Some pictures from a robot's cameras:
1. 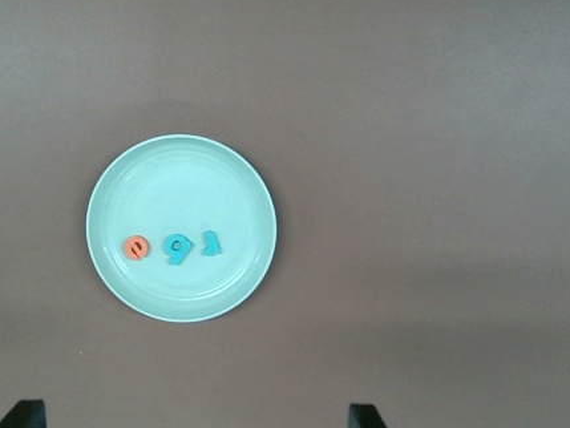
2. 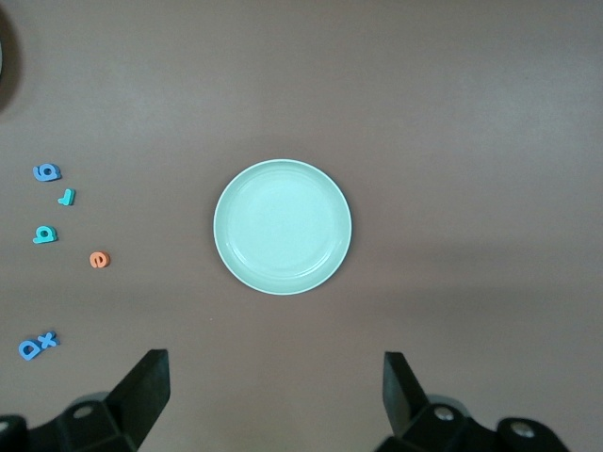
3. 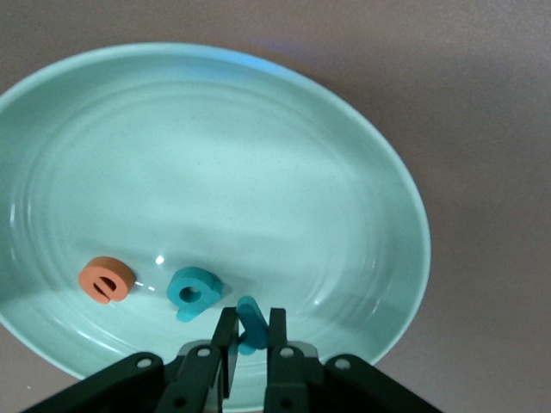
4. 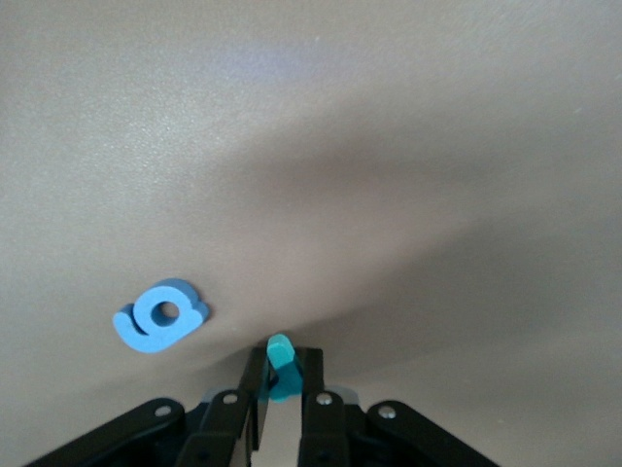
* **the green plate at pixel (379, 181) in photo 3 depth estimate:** 133 millimeters
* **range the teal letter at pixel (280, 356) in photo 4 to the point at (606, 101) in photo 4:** 162 millimeters
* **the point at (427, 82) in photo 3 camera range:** 127 millimeters
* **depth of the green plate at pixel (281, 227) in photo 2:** 547 millimeters
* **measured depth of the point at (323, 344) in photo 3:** 188 millimeters
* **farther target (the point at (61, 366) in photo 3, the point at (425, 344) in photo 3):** the point at (425, 344) in photo 3
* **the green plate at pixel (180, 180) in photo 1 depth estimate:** 542 millimeters
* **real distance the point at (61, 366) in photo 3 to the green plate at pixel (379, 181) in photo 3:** 187 millimeters
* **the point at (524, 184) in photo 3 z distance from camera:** 148 millimeters
